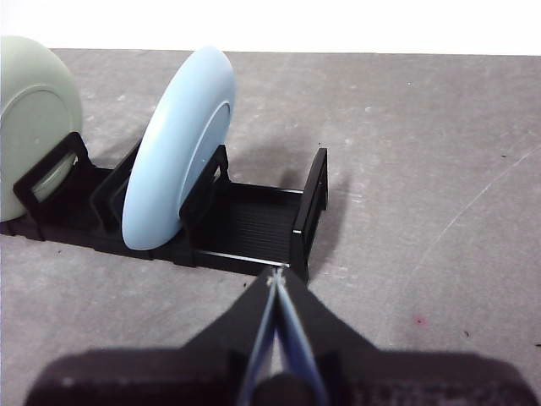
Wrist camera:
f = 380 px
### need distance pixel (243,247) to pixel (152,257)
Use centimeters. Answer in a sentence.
It comes to 9.5 cm.

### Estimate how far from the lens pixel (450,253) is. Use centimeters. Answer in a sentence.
The depth is 37.2 cm.

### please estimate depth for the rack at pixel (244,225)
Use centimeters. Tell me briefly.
41.9 cm from the camera.

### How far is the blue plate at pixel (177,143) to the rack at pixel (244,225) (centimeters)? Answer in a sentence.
They're about 16.4 cm apart.

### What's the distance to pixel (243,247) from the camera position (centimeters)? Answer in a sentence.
The camera is 39.6 cm from pixel (243,247).

